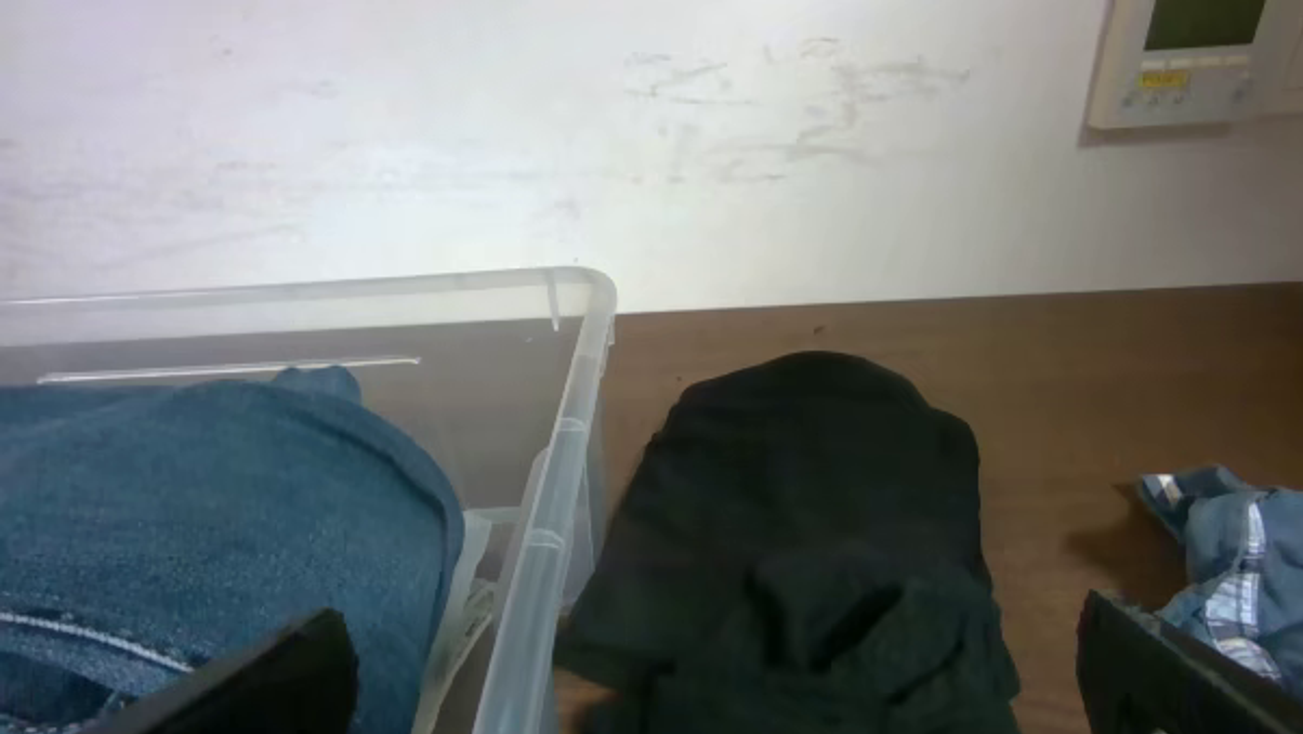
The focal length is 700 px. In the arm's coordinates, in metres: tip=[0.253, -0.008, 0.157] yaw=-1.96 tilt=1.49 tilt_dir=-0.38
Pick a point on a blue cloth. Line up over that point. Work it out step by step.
Blue cloth: pixel (1282, 603)
Spot straight below the gripper: below the image
Gap right in the image ~ 0.229 m
Gap up in the image ~ 0.135 m
Image right, in the arm's axes = (cos(yaw), sin(yaw)) = (cos(-1.96), sin(-1.96)) = (-0.379, -0.925)
Image up, in the arm's axes = (-sin(yaw), cos(yaw)) = (0.925, -0.379)
Move = gap right * image right + gap up * image up = 0.229 * (-0.379, -0.925) + 0.135 * (0.925, -0.379) = (0.038, -0.263) m
New position = tip + move = (0.253, -0.008) + (0.038, -0.263) = (0.291, -0.271) m
Length of the move = sqrt(0.038**2 + (-0.263)**2) = 0.266 m
Already lined up (within 0.02 m)? 0.266 >= 0.02, so no
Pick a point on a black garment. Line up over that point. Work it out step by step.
Black garment: pixel (786, 620)
Spot straight below the gripper: below the image
Gap right in the image ~ 0.030 m
Gap up in the image ~ 0.114 m
Image right, in the arm's axes = (cos(yaw), sin(yaw)) = (cos(-1.96), sin(-1.96)) = (-0.379, -0.925)
Image up, in the arm's axes = (-sin(yaw), cos(yaw)) = (0.925, -0.379)
Move = gap right * image right + gap up * image up = 0.030 * (-0.379, -0.925) + 0.114 * (0.925, -0.379) = (0.094, -0.071) m
New position = tip + move = (0.253, -0.008) + (0.094, -0.071) = (0.347, -0.079) m
Length of the move = sqrt(0.094**2 + (-0.071)**2) = 0.118 m
Already lined up (within 0.02 m)? 0.118 >= 0.02, so no
